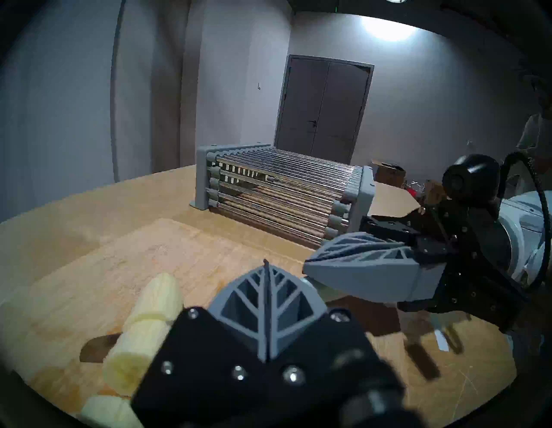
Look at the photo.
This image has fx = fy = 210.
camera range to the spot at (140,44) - 1.2 m
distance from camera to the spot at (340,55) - 3.4 m
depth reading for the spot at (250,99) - 3.0 m
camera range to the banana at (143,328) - 0.1 m
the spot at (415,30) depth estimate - 2.8 m
